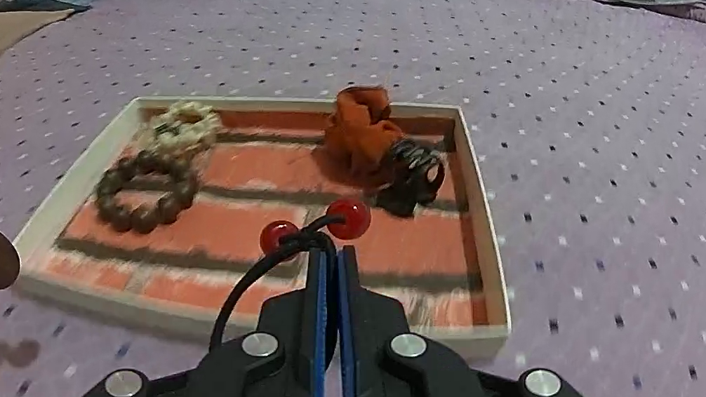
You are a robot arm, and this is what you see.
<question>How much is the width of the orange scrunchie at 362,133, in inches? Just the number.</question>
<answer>2.1</answer>
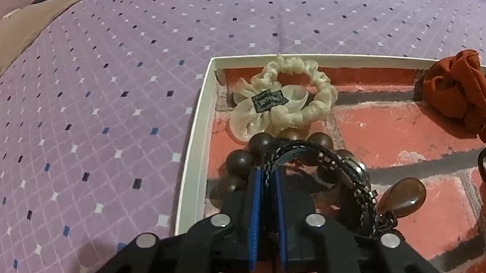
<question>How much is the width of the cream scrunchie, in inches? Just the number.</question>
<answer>3.1</answer>
